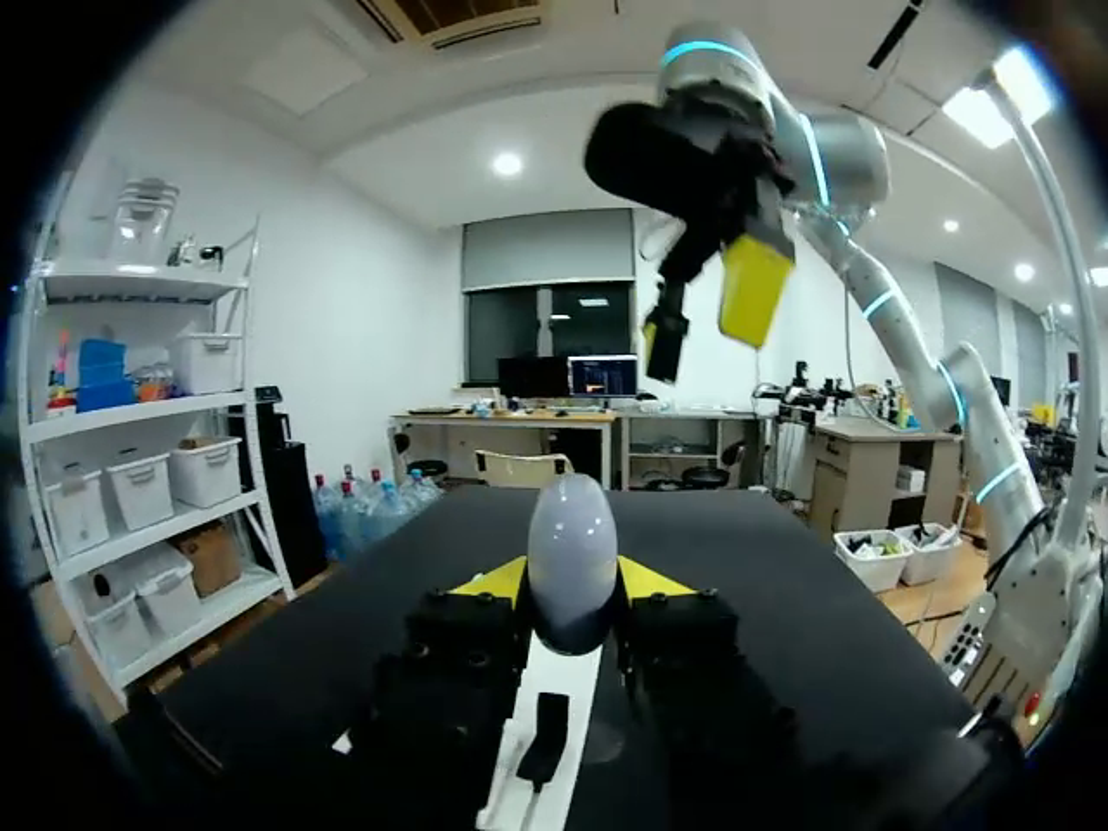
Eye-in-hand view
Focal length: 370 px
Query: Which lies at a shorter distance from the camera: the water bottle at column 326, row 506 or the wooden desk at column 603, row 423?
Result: The water bottle
